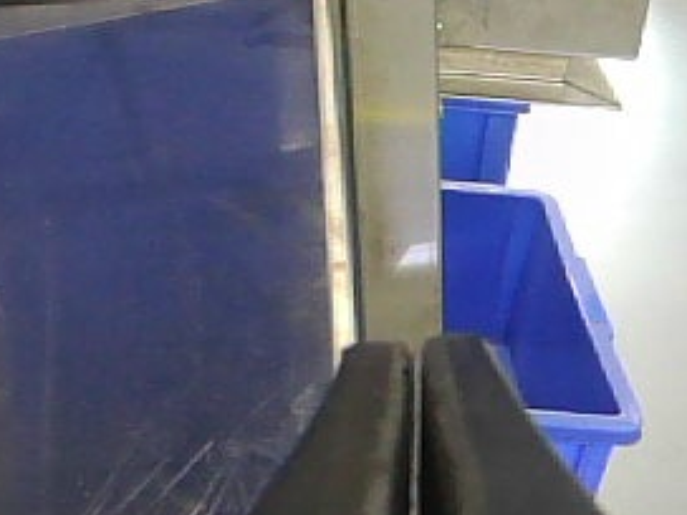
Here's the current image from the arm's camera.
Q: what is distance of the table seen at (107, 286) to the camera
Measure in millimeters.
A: 397 mm.
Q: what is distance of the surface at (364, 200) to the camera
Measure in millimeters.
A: 673 mm.
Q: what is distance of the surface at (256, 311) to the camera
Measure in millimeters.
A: 384 mm.
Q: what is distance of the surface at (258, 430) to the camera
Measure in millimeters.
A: 339 mm.
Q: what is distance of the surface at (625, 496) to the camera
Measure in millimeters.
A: 1389 mm.
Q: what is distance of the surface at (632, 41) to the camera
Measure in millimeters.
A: 690 mm.
